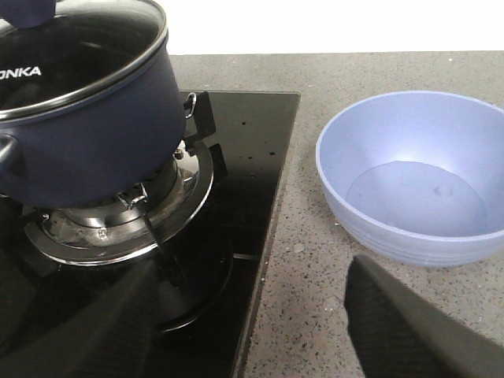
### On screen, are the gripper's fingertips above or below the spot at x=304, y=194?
below

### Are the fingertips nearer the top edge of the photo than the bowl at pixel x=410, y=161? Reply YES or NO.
NO

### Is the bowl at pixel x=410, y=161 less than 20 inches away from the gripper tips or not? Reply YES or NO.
YES

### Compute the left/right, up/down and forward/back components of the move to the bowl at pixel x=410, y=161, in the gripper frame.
right 5.4 inches / down 1.2 inches / forward 8.5 inches

